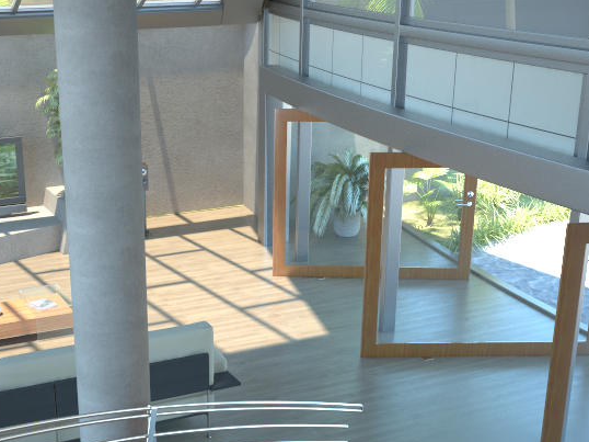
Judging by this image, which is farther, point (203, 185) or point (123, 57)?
point (203, 185)

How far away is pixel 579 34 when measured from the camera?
23.4 ft

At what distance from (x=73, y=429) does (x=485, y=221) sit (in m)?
4.19

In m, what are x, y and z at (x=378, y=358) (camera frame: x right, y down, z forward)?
(0.80, 1.31, 9.30)

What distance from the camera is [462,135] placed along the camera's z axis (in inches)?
314

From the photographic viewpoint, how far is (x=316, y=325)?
10081 millimetres

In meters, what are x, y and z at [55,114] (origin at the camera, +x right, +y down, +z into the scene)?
(-3.05, -1.36, 12.33)

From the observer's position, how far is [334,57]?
34.9ft

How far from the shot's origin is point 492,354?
942 centimetres

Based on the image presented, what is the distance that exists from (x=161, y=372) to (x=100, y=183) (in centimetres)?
311

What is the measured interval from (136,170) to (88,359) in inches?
38.9

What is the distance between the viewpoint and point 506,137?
7934 mm

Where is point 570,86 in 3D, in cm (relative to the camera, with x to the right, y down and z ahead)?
(197, -95, 726)

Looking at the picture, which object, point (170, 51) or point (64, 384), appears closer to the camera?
point (64, 384)

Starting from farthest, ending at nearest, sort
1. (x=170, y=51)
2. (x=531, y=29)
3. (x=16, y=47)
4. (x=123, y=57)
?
1. (x=170, y=51)
2. (x=16, y=47)
3. (x=531, y=29)
4. (x=123, y=57)

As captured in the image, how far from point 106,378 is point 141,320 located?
0.34m

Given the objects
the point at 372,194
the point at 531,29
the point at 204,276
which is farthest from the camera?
the point at 204,276

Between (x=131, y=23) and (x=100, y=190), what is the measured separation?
2.53 ft

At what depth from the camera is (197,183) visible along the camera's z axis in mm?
14224

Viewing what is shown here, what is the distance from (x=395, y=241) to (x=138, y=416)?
4.68m

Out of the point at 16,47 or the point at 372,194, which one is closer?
the point at 372,194

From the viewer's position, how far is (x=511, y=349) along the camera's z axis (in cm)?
942

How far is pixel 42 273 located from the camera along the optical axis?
11494 mm
